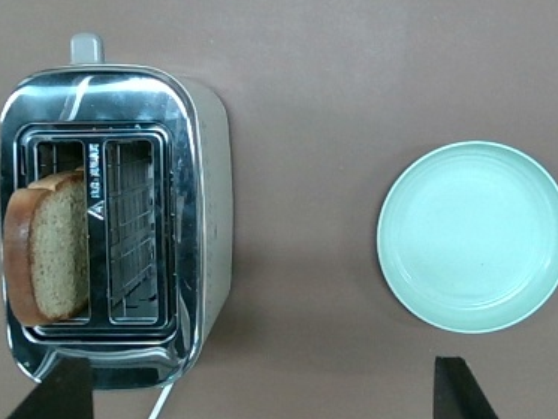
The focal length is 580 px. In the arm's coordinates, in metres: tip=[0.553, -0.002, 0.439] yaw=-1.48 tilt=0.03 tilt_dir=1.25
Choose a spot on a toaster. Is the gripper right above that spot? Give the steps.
Toaster: pixel (142, 129)
Where the gripper would land: (304, 177)
Offset right in the image ~ -0.113 m
Offset up in the image ~ 0.059 m
Image right, in the arm's axes = (cos(yaw), sin(yaw)) = (cos(-1.48), sin(-1.48)) = (0.091, -0.996)
Image up, in the arm's axes = (-sin(yaw), cos(yaw)) = (0.996, 0.091)
Move = offset right * image right + offset up * image up = -0.113 * (0.091, -0.996) + 0.059 * (0.996, 0.091) = (0.048, 0.118) m
Goal = tip + move = (0.553, -0.002) + (0.048, 0.118) = (0.601, 0.116) m
Distance to move = sqrt(0.048**2 + 0.118**2) = 0.127 m
Lined up (within 0.02 m)? 0.127 >= 0.02, so no
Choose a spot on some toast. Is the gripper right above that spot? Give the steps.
Toast: pixel (44, 226)
Where the gripper would land: (304, 177)
Offset right in the image ~ -0.175 m
Offset up in the image ~ -0.005 m
Image right, in the arm's axes = (cos(yaw), sin(yaw)) = (cos(-1.48), sin(-1.48)) = (0.091, -0.996)
Image up, in the arm's axes = (-sin(yaw), cos(yaw)) = (0.996, 0.091)
Move = offset right * image right + offset up * image up = -0.175 * (0.091, -0.996) + (-0.005) * (0.996, 0.091) = (-0.021, 0.174) m
Goal = tip + move = (0.553, -0.002) + (-0.021, 0.174) = (0.532, 0.172) m
Distance to move = sqrt((-0.021)**2 + 0.174**2) = 0.175 m
Lined up (within 0.02 m)? 0.175 >= 0.02, so no
